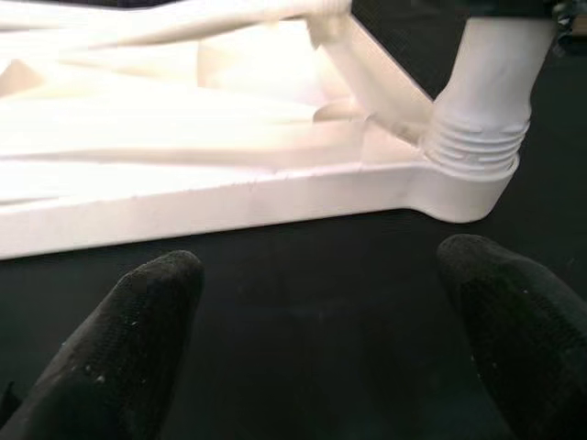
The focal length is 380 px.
Prompt: Compare the depth of the spot at (280, 181) and the spot at (408, 100). Which is farther? Reply in plain English.
Response: Comparing the spot at (280, 181) with the spot at (408, 100), the object at greater depth is the spot at (408, 100).

Prompt: I'd like the distance from the camera to the spot at (27, 261). Reply in plain English.
Response: The z-distance from the camera to the spot at (27, 261) is 19.2cm.

Prompt: How far into the scene is the spot at (194, 208), counting from the camera? Reply in plain English.
Response: The depth of the spot at (194, 208) is 19.2cm.

Prompt: Could you estimate how far the spot at (109, 200) is from the camera? Reply in plain English.
Response: Looking through the camera, the spot at (109, 200) is about 18.1cm away.

Prompt: Give me the range from the camera to the spot at (412, 166). Reply in plain English.
Response: Looking through the camera, the spot at (412, 166) is about 19.6cm away.

Prompt: The spot at (282, 176) is how far from the camera? Reply in plain English.
Response: The spot at (282, 176) has a depth from the camera of 18.9cm.

